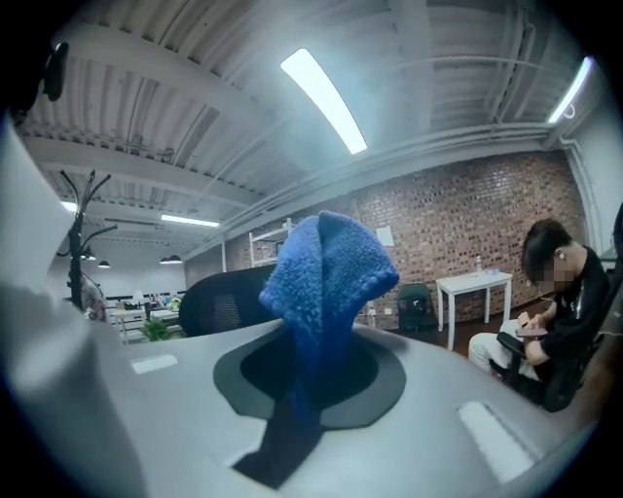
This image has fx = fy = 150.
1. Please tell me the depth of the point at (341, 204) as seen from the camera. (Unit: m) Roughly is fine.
2.45 m
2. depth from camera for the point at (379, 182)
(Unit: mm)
2090 mm
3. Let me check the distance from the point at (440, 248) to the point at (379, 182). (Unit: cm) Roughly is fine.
133 cm
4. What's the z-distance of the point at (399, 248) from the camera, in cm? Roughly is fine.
194 cm
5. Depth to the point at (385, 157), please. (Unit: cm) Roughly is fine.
174 cm
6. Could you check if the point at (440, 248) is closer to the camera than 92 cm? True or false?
false
